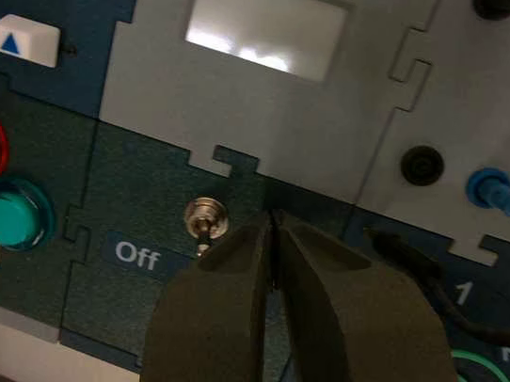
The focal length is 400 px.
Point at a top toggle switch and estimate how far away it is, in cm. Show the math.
Pixel: (205, 215)
Endpoints: (187, 231), (227, 215)
Apparent size = sqrt((227 - 187)^2 + (231 - 215)^2) = 43 px
Real size: about 1.7 cm
Depth = focal length * real size / apparent size = 400 * 1.7 / 43 = 15.8 cm
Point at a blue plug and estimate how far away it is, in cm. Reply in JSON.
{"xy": [509, 201], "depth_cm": 11.9}
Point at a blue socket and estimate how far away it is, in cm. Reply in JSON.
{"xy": [488, 183], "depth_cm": 13.3}
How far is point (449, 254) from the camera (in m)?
0.147
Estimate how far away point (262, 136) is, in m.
0.145
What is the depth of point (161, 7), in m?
0.139
